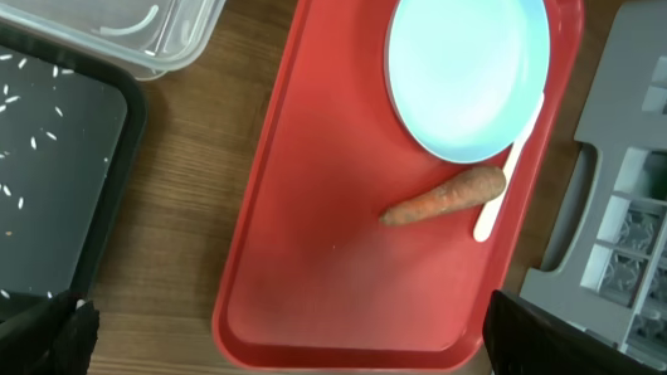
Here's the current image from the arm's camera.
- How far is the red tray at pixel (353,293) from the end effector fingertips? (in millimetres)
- ~283 mm
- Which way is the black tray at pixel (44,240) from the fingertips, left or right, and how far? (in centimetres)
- left by 15.5 cm
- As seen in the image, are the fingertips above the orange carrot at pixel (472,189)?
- no
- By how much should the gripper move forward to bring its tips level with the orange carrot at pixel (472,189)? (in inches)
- ~9.5 in
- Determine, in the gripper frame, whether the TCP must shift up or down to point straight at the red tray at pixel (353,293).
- down
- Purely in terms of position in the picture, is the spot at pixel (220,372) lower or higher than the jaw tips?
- lower
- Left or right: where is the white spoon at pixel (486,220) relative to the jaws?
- right
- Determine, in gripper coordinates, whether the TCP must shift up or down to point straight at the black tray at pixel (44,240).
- down
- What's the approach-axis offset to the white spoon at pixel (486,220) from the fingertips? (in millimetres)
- ~268 mm
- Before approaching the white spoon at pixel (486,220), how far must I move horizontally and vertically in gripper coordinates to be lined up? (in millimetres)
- right by 194 mm, then down by 152 mm
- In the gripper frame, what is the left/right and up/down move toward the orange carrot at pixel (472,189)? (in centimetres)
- right by 16.0 cm, then down by 10.2 cm
